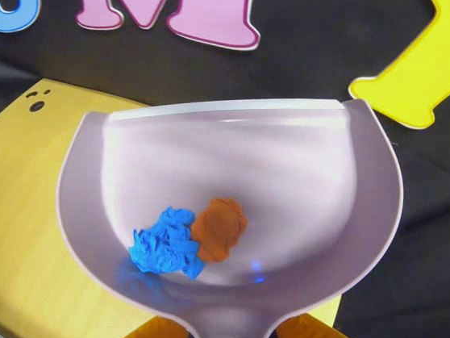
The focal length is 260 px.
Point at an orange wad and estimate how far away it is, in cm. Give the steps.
Location: (219, 228)
Edges: (196, 215), (237, 243)
Size in pixels = √((237 − 196)² + (243 − 215)²) = 50 px
True size ≈ 3.1 cm
Depth = focal length × true size / size in pixels = 260 × 3.1 / 50 = 16.1 cm
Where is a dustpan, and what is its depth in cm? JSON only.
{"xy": [229, 172], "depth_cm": 16.2}
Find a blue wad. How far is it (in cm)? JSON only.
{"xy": [164, 248], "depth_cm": 14.3}
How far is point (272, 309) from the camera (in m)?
0.11
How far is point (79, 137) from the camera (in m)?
0.15
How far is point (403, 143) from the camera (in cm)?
38.0
